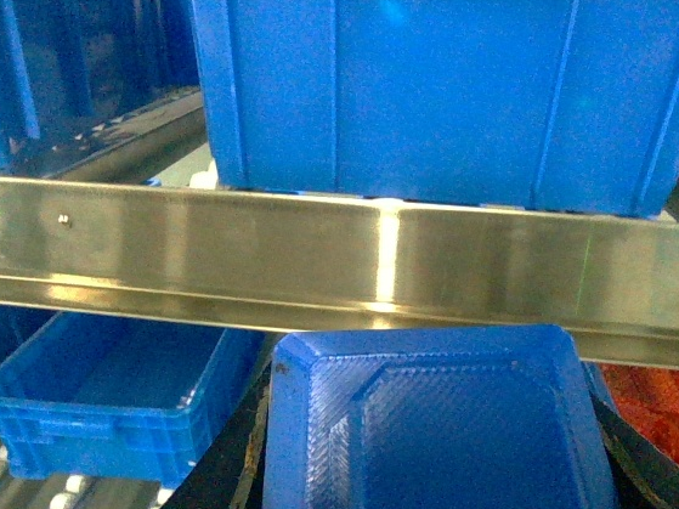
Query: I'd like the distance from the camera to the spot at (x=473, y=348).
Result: Approximately 70 mm.
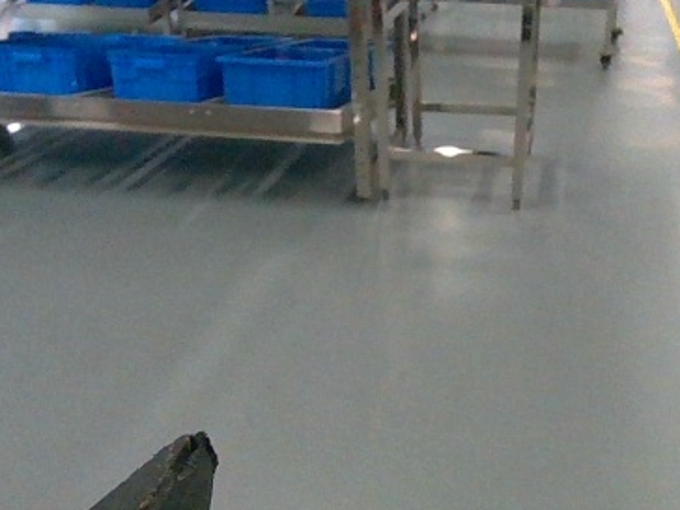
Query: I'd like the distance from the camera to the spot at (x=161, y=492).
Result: Approximately 86 mm.
